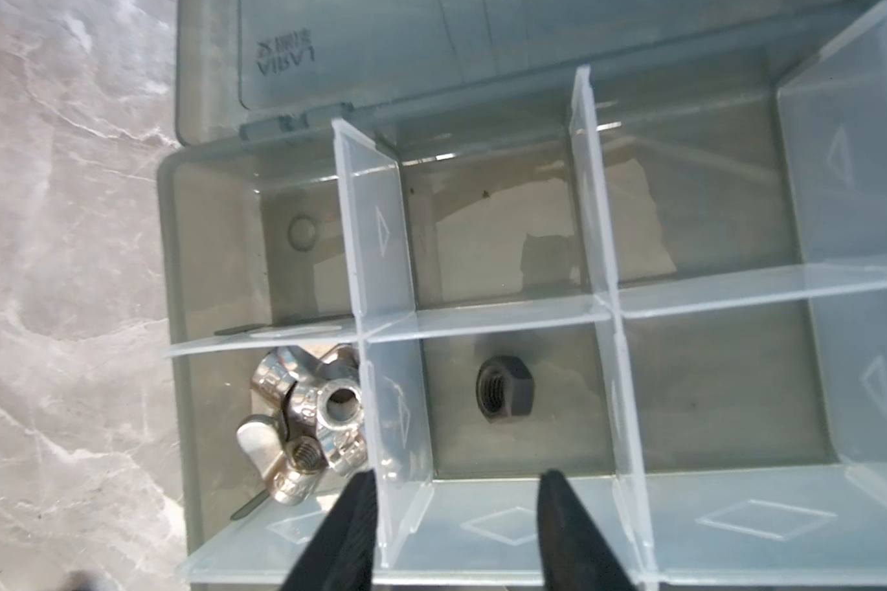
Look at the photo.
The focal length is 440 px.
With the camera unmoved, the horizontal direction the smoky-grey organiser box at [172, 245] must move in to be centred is right.
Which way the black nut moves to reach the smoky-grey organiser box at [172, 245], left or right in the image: left.
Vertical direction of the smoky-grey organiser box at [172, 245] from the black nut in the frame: up
